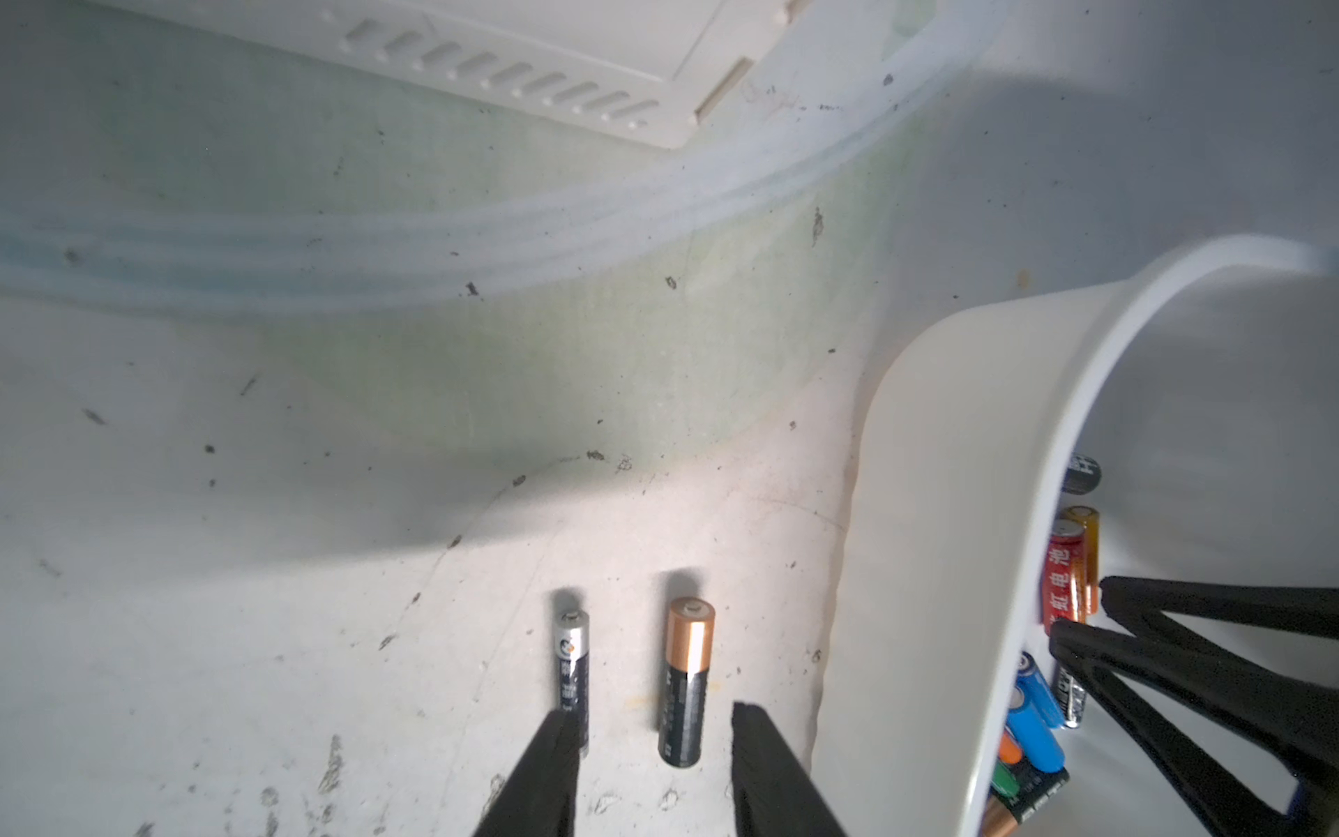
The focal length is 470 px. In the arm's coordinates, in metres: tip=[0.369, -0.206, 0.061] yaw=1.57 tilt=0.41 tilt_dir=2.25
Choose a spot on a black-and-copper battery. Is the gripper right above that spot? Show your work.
Black-and-copper battery: pixel (690, 623)
Spot straight below the gripper: (604, 592)
Error right in the image ≈ 0.023 m
Error up in the image ≈ -0.007 m
Image right, in the arm's axes = (cos(yaw), sin(yaw)) = (cos(1.57), sin(1.57)) = (0.001, 1.000)
Image up, in the arm's axes = (-sin(yaw), cos(yaw)) = (-1.000, 0.001)
Move = error right × image right + error up × image up = 0.023 × (0.001, 1.000) + (-0.007) × (-1.000, 0.001) = (0.007, 0.023) m
Goal = tip + move = (0.369, -0.206) + (0.007, 0.023) = (0.376, -0.183) m
Length of the move = √(0.007² + 0.023²) = 0.024 m
Lined up (within 0.02 m)? 0.024 ≥ 0.02, so no
